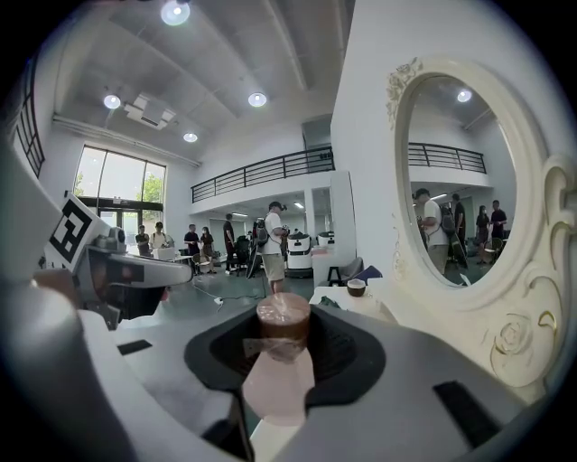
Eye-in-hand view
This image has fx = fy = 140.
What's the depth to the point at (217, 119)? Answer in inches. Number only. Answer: 155.8
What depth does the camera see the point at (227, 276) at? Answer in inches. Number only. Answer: 139.2
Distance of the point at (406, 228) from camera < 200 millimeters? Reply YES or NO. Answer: NO
